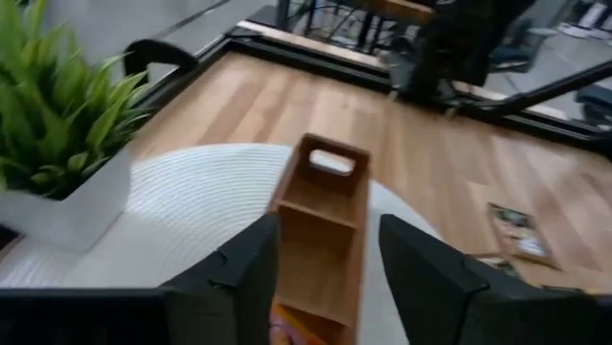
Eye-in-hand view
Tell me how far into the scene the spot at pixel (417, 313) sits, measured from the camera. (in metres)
0.080 metres
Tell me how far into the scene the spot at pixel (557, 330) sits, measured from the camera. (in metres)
0.041 metres
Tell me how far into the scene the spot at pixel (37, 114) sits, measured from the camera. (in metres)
0.158 metres
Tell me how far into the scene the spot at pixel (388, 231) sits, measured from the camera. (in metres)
0.097 metres
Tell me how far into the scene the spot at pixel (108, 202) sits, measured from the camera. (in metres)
0.230 metres
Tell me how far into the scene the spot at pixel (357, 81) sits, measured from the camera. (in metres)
0.569 metres
